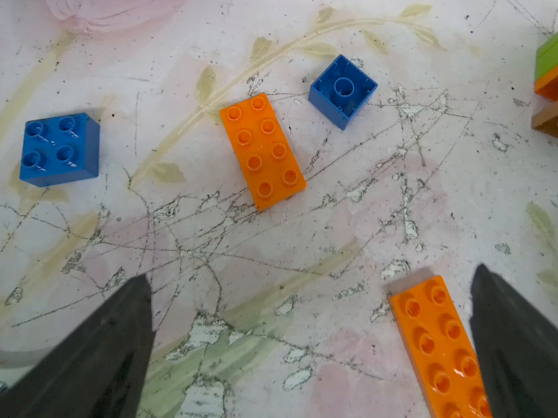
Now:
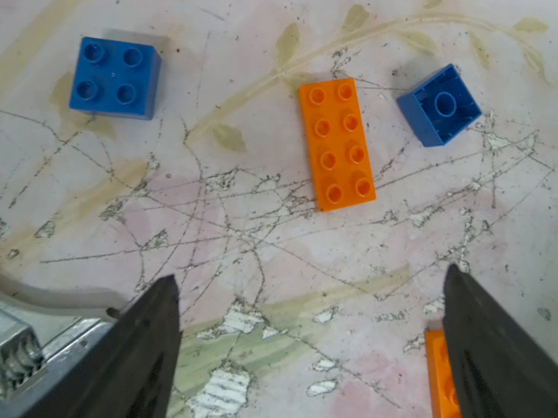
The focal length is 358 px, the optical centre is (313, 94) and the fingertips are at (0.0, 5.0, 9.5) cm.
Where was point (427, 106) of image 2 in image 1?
[329, 94]
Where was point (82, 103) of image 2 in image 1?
[28, 171]
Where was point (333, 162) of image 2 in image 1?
[257, 163]
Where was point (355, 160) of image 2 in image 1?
[277, 155]
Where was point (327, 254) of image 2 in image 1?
[276, 249]
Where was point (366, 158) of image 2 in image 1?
[288, 153]
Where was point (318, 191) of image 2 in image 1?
[253, 193]
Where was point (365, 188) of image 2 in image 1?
[291, 176]
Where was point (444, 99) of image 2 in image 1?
[342, 83]
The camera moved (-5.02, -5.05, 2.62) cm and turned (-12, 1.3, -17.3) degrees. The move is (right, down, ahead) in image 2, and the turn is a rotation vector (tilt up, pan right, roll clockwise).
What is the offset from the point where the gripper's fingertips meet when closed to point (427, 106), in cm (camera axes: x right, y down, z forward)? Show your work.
Match in image 1: (329, 94)
Lens distortion: small
Corrected for the turn = (329, 94) rotated by (12, -1.3, 17.3) degrees = (332, 23)
Shift in x = 332 - 427 = -95 px
Pixels from centre = 332 - 313 = 19 px
Depth = (focal length * move right - pixels from centre * move ahead) / shift = (358 * (-5.02) - 19 * 2.62) / (-95) = (-1797.16 - 49.78) / (-95) = -1846.94 / (-95) = 19.4 cm
Right of the camera = (x - centre x) * depth / focal length = (427 - 313) * 19.4 / 358 = 6.2 cm
Down from the camera = (y - centre y) * depth / focal length = (106 - 94) * 19.4 / 358 = 0.7 cm
From the fingertips = (right, down, depth) - fingertips = (6.2, 0.7, 19.4) - (0.0, 5.0, 9.5) = (6.2, -4.3, 9.9) cm
Between the fingers? no
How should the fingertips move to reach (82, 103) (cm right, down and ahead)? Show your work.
Match in image 1: (28, 171)
Lens distortion: small
Corrected for the turn = (28, 171) rotated by (12, -1.3, 17.3) degrees = (15, 6)
Shift in y = 6 - 103 = -97 px
Pixels from centre = 6 - 94 = -88 px
Depth = (focal length * move down - pixels from centre * move ahead) / shift = (358 * (-5.05) - (-88) * 2.62) / (-97) = (-1807.9 - (-230.56)) / (-97) = -1577.34 / (-97) = 16.3 cm
Right of the camera = (x - centre x) * depth / focal length = (82 - 313) * 16.3 / 358 = -10.5 cm
Down from the camera = (y - centre y) * depth / focal length = (103 - 94) * 16.3 / 358 = 0.4 cm
From the fingertips = (right, down, depth) - fingertips = (-10.5, 0.4, 16.3) - (0.0, 5.0, 9.5) = (-10.5, -4.6, 6.8) cm
Between the fingers? no
